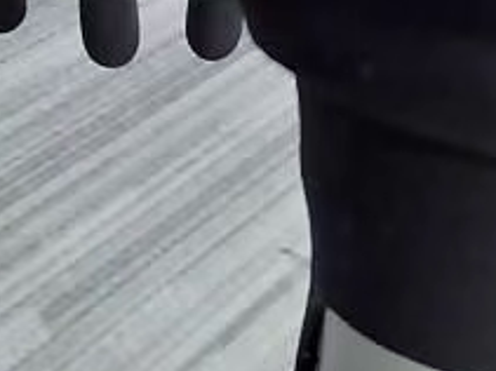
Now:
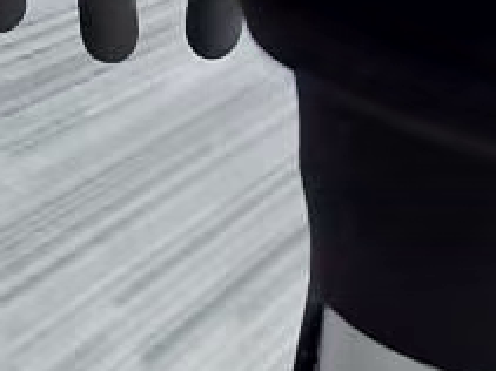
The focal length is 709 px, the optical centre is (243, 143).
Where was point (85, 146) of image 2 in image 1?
hidden
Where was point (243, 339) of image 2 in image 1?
out of view
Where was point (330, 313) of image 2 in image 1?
on the gripper
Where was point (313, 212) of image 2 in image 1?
on the gripper
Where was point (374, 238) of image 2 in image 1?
on the gripper
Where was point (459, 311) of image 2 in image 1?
on the gripper
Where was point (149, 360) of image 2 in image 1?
out of view
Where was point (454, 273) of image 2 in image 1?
on the gripper
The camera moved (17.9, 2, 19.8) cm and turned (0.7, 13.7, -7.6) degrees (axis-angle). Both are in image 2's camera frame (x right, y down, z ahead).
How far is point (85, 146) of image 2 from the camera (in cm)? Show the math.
Match in image 1: hidden, so can't triangulate
Depth by eye ≈ 67.7 cm
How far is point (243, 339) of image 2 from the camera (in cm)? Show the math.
Match in image 1: out of view, so can't triangulate
Depth by eye ≈ 77.5 cm
